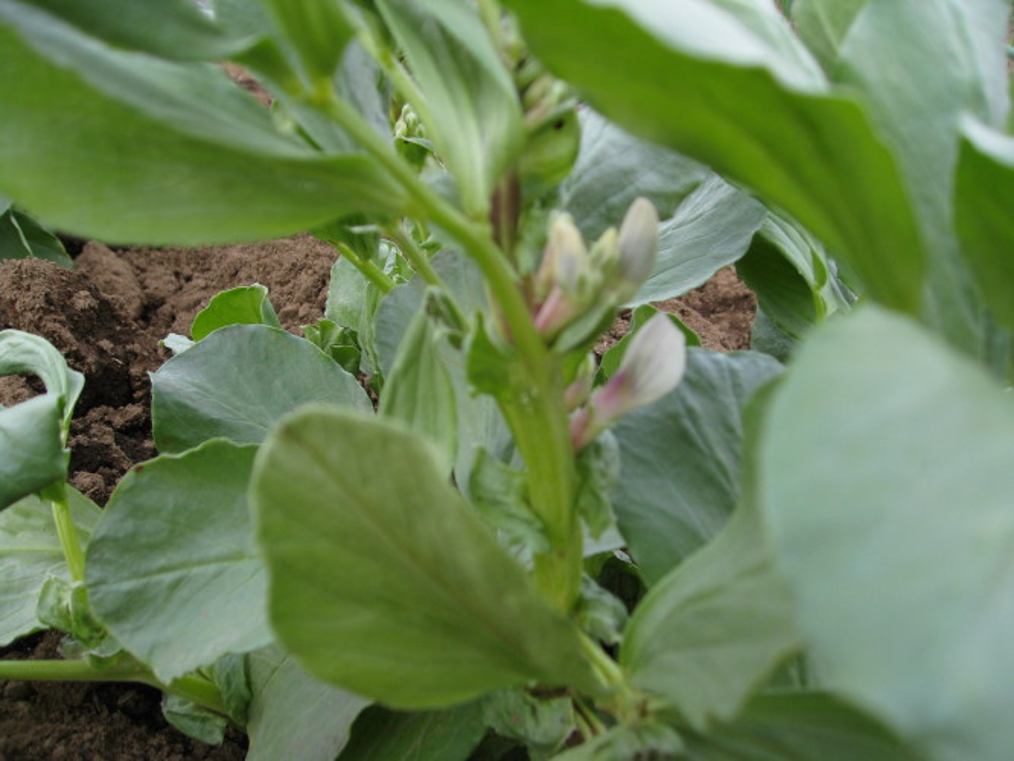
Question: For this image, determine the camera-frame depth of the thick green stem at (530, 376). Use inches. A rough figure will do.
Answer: Roughly 9 in

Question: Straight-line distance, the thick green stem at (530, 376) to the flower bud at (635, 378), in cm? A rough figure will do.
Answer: Roughly 2 cm

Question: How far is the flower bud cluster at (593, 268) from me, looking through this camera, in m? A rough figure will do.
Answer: Roughly 0.23 m

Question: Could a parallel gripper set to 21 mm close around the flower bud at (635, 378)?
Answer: Yes

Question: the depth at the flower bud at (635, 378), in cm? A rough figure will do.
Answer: Roughly 25 cm

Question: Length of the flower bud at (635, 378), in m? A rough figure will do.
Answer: Roughly 0.03 m

